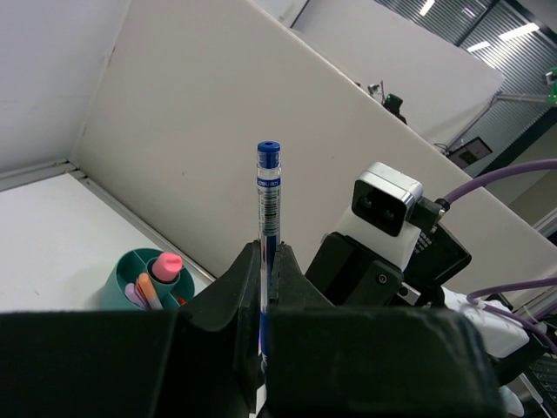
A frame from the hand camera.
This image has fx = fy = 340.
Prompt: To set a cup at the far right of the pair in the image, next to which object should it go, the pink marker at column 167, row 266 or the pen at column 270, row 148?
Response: the pen

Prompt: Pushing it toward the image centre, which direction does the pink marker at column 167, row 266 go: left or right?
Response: right

